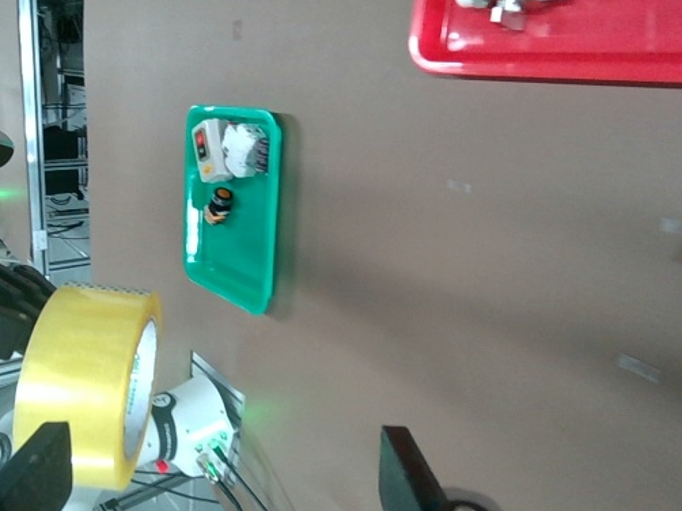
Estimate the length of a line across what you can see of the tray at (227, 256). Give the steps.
True size ~ 33.0 cm
Edges: (225, 298), (235, 108)
Size in pixels = sqrt((235 - 225)**2 + (298 - 108)**2) = 190 px
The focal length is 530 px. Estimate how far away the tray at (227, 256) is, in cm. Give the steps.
Distance from the camera = focal length * true size / size in pixels = 530 * 33.0 / 190 = 92.1 cm
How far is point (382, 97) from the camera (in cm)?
65.6
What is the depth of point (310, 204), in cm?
78.5
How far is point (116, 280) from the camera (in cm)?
142.8
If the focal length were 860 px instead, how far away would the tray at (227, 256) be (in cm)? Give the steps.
Distance from the camera = focal length * true size / size in pixels = 860 * 33.0 / 190 = 149.4 cm
